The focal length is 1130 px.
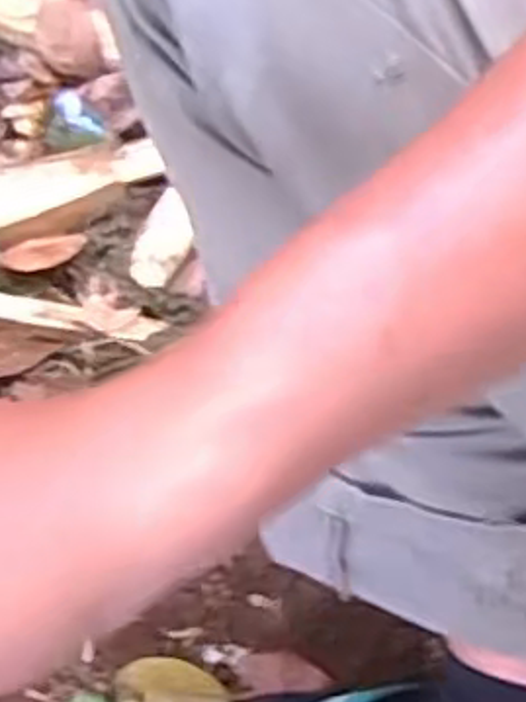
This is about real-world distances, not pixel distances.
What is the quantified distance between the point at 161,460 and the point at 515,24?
0.575ft

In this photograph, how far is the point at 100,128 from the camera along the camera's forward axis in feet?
3.530

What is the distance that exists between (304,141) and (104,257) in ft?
2.046

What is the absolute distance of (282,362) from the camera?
0.222 metres

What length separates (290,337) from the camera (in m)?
0.223

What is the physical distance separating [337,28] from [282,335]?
0.139 m

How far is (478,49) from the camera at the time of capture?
31.8 cm

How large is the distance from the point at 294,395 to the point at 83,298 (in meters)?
0.714

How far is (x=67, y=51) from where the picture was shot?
1.119m

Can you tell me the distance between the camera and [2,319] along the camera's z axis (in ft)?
2.895

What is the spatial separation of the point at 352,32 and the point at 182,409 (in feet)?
0.505

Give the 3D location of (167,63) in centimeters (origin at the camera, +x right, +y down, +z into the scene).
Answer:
(-3.1, -9.2, 35.8)

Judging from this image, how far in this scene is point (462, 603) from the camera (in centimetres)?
46.4

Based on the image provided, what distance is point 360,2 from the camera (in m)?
0.323

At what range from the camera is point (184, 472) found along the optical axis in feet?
0.704

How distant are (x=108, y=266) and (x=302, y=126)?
2.030 ft

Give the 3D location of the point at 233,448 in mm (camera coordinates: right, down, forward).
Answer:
(-6, 19, 217)

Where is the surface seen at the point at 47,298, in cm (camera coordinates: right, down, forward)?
(-17.5, -4.3, 90.3)
